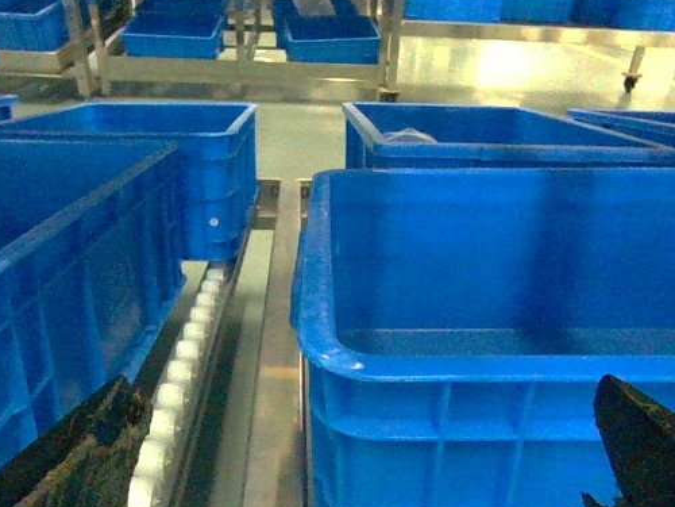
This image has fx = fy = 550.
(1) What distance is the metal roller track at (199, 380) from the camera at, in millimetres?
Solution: 474 millimetres
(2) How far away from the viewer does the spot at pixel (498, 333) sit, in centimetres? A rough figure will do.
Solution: 53 centimetres
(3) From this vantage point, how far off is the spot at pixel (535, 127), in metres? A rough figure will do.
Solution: 0.97 metres
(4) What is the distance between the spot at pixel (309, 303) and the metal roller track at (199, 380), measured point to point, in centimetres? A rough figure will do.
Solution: 29 centimetres
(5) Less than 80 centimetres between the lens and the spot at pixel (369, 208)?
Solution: Yes
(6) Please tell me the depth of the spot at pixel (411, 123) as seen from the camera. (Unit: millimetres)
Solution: 1016 millimetres
